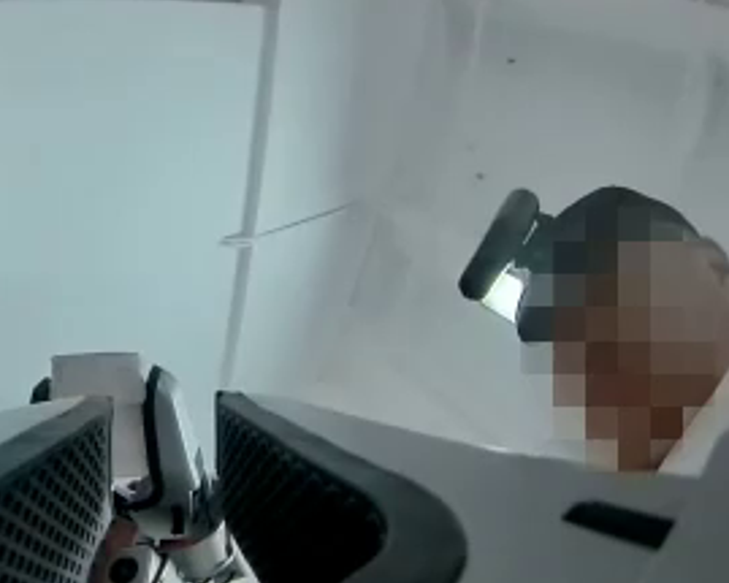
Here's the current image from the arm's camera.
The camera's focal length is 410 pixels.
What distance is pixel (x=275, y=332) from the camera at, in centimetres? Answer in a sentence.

The range from the camera to pixel (x=275, y=332) is 253.7 cm.

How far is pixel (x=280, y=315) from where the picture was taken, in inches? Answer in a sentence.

In camera coordinates, pixel (x=280, y=315) has a depth of 97.8 in.

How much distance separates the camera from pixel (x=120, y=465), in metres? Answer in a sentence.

Pixel (x=120, y=465) lies at roughly 0.234 m from the camera.

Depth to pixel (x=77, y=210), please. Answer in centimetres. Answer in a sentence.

Measured from the camera, pixel (x=77, y=210) is 119.6 cm away.

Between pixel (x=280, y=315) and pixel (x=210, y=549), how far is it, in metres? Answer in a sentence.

In the real scene, pixel (x=210, y=549) and pixel (x=280, y=315) are separated by 2.260 m, point to point.

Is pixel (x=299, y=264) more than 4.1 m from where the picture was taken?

no

